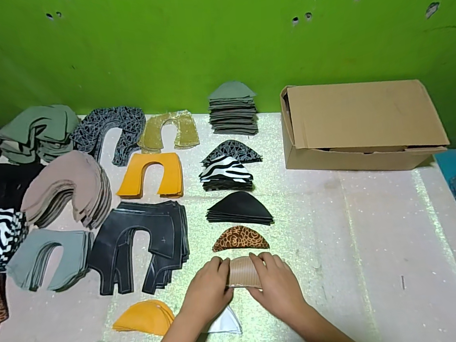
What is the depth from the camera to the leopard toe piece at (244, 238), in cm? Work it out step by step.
Opposite edges: (212, 247), (268, 244)
True span parallel to the image plane ≈ 12.9 cm
Apparent span = √((268 - 212)² + (247 - 244)²) = 56 px
Focal length ≈ 230 px
Depth = focal length × true span / apparent span = 230 × 12.9 / 56 = 53.0 cm
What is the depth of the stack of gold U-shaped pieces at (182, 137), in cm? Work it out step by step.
Opposite edges: (138, 142), (198, 134)
True span parallel to the image plane ≈ 18.1 cm
Apparent span = √((198 - 138)² + (142 - 134)²) = 61 px
Depth = focal length × true span / apparent span = 230 × 18.1 / 61 = 68.2 cm
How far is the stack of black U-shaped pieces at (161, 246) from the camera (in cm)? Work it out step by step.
Opposite edges: (90, 252), (189, 251)
True span parallel to the image plane ≈ 22.5 cm
Apparent span = √((189 - 90)² + (252 - 251)²) = 99 px
Depth = focal length × true span / apparent span = 230 × 22.5 / 99 = 52.3 cm
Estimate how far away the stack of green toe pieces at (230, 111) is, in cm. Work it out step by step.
Opposite edges: (233, 81), (233, 134)
True span parallel to the image plane ≈ 14.9 cm
Apparent span = 134 - 81 = 53 px
Depth = focal length × true span / apparent span = 230 × 14.9 / 53 = 64.7 cm
